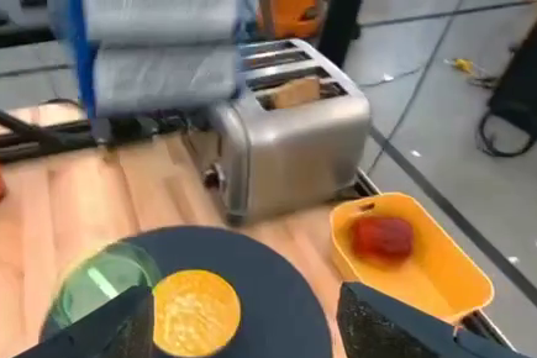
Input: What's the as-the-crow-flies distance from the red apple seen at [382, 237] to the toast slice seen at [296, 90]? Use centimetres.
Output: Approx. 24.6 centimetres.
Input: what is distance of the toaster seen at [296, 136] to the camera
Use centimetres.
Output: Approx. 56.8 centimetres.
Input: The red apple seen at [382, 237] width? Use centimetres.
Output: Approx. 8.4 centimetres.
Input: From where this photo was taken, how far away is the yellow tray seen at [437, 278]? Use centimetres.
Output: Approx. 56.9 centimetres.
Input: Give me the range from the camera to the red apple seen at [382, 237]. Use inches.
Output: Approx. 22.6 inches.
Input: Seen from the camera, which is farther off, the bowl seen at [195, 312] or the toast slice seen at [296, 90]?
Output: The toast slice.
